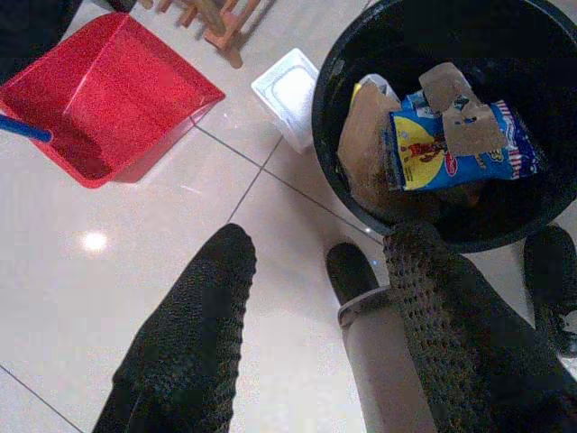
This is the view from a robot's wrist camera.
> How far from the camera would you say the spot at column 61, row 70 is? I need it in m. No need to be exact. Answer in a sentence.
That's 0.63 m.
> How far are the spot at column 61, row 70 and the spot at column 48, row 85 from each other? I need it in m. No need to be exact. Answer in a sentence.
They're about 0.03 m apart.
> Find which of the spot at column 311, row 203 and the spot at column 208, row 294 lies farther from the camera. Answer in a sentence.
That's the spot at column 311, row 203.
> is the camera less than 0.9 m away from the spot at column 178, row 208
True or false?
True
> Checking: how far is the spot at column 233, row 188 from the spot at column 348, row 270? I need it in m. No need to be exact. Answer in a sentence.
It comes to 0.24 m.
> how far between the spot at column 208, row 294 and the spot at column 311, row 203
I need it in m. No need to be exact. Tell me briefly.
Roughly 0.54 m.
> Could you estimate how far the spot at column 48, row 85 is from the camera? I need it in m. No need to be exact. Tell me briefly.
Looks like 0.62 m.
